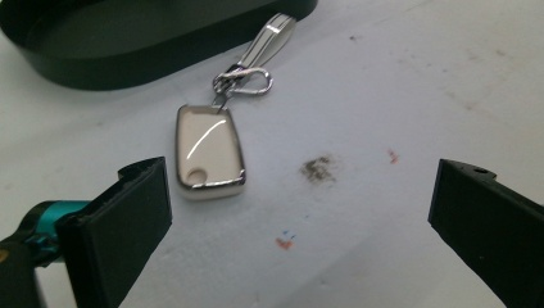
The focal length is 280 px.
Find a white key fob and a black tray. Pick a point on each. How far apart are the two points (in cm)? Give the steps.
White key fob: pixel (211, 159), depth ≈ 17.0 cm
Black tray: pixel (107, 44), depth ≈ 24.5 cm
Gap across the image ≈ 14.8 cm
Depth gap = 24.5 − 17.0 = 7.5 cm
Straight-line distance = √(gap across the image² + depth gap²) = √(14.8² + 7.5²) = 16.6 cm
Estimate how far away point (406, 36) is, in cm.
28.0
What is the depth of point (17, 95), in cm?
20.7
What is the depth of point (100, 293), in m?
0.059
